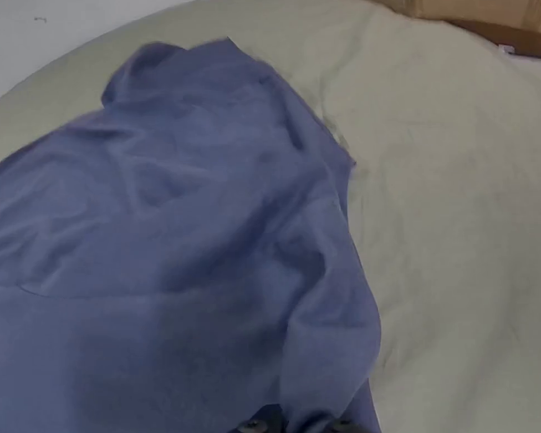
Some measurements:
the spot at pixel (229, 20) further than 13 inches from cam
Answer:
yes
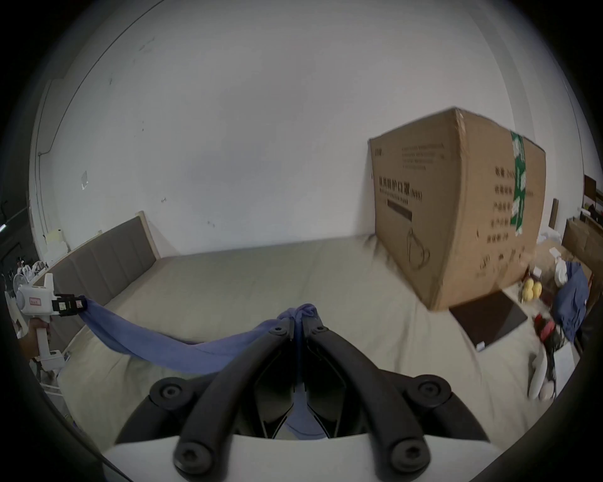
the spot at pixel (173, 168) further than 10 inches from cam
Answer:
yes
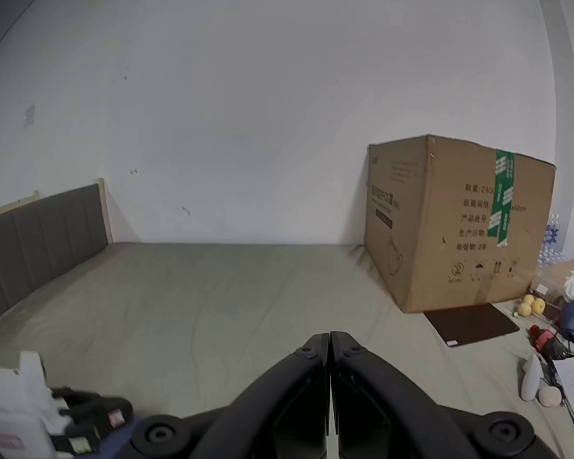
the spot at pixel (379, 381) further than 5 inches from cam
Answer:
no
